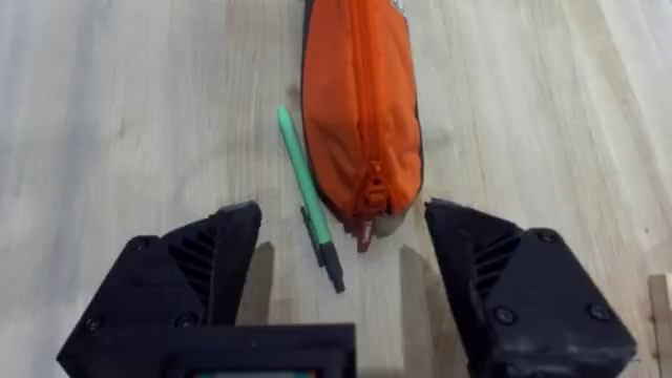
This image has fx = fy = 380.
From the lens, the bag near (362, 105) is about 217mm away.
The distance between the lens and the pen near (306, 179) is 280mm.
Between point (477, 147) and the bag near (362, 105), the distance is 141mm.
